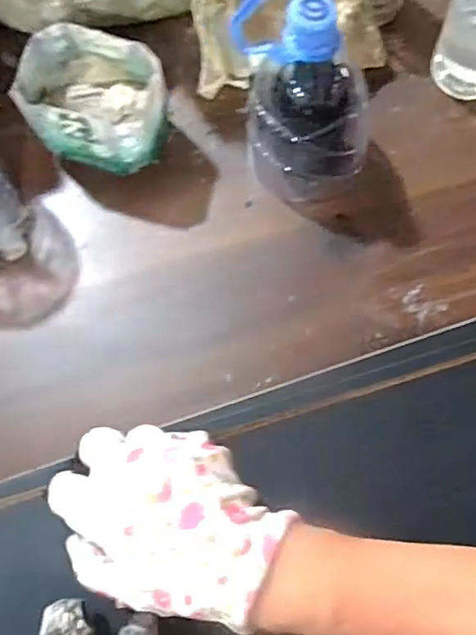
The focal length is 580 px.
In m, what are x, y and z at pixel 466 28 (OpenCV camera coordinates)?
(0.196, -0.242, 0.502)

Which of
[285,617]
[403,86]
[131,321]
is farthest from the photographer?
[403,86]

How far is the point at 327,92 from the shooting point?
448 mm

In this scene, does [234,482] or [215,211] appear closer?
[234,482]

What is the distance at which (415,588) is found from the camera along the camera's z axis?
27.8 centimetres

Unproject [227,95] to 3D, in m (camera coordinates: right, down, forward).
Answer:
(-0.004, -0.193, 0.555)

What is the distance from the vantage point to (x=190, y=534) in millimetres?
283

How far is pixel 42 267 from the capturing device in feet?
1.669

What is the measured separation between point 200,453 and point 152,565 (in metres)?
0.060

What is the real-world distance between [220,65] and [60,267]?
21.6 cm

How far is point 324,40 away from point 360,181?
0.412ft

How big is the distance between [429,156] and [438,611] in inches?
15.67

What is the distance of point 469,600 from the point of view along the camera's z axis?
0.269 m

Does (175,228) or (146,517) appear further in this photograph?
(175,228)

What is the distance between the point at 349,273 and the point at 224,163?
0.144 metres

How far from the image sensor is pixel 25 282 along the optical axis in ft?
1.656

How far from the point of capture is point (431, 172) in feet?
1.706

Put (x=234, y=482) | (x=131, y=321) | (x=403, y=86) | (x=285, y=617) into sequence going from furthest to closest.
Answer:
(x=403, y=86) > (x=131, y=321) > (x=234, y=482) > (x=285, y=617)

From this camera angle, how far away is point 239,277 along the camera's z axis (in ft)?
1.644

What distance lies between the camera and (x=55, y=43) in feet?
1.655

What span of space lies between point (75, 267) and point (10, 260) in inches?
1.96

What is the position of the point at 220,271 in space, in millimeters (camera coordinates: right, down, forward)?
(-12, -36, 504)

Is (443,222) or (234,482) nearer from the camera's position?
(234,482)
